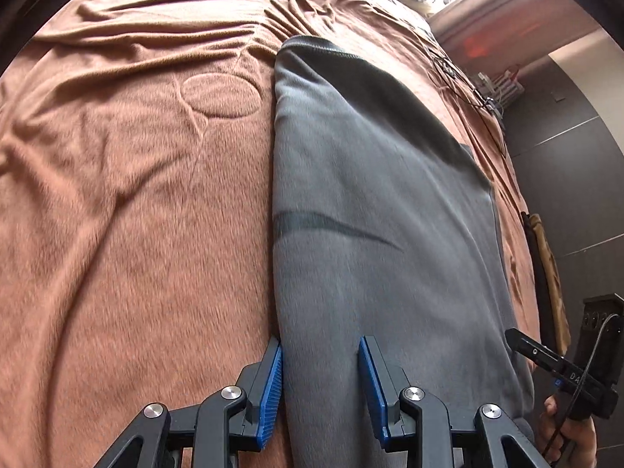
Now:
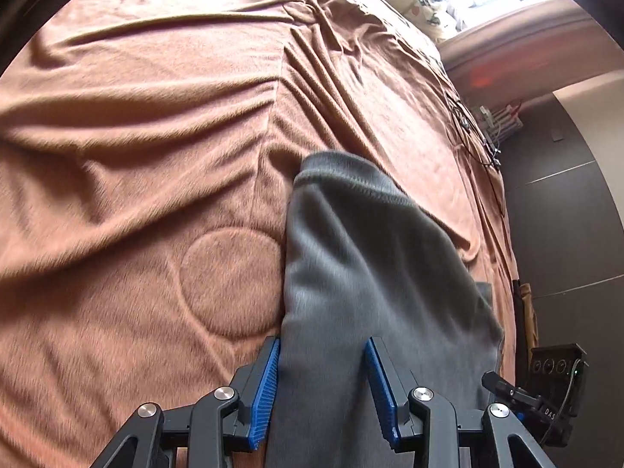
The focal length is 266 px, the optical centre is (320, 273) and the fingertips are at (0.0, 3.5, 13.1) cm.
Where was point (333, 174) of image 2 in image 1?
[308, 45]
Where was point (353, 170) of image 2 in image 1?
[325, 45]
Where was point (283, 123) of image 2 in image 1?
[261, 40]
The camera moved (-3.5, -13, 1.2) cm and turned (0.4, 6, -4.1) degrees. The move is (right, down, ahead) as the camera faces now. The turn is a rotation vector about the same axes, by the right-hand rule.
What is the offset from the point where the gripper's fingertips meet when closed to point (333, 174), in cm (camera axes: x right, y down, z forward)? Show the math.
Match in image 1: (308, 45)
Lens distortion: too large to triangulate
Depth by eye ≈ 14.7 cm
Right of the camera ≈ 0.8 cm
Down from the camera ≈ -5.8 cm
Offset = (right, down, depth) - fingertips = (0.8, -5.8, 14.7) - (0.0, 3.5, 13.1) = (0.8, -9.3, 1.6) cm
If I closed now, would that point be between the fingertips? no
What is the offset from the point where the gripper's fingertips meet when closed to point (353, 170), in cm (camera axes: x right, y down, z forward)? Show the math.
Match in image 1: (325, 45)
Lens distortion: too large to triangulate
Depth by eye ≈ 15.6 cm
Right of the camera ≈ 2.1 cm
Down from the camera ≈ -6.4 cm
Offset = (right, down, depth) - fingertips = (2.1, -6.4, 15.6) - (0.0, 3.5, 13.1) = (2.1, -9.9, 2.5) cm
If I closed now, would that point be between the fingertips? no
